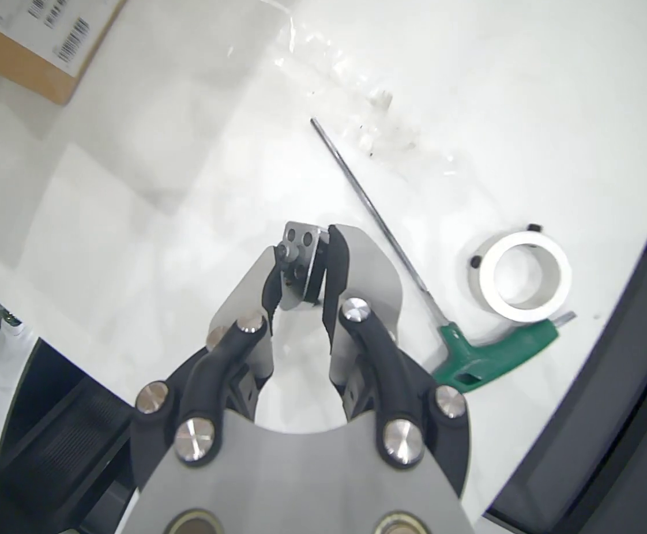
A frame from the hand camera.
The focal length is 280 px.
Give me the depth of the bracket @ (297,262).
About 12.7 centimetres

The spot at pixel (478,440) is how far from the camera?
About 17.4 centimetres

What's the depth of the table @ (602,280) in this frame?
About 15.8 centimetres

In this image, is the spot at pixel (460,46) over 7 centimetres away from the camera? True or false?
True

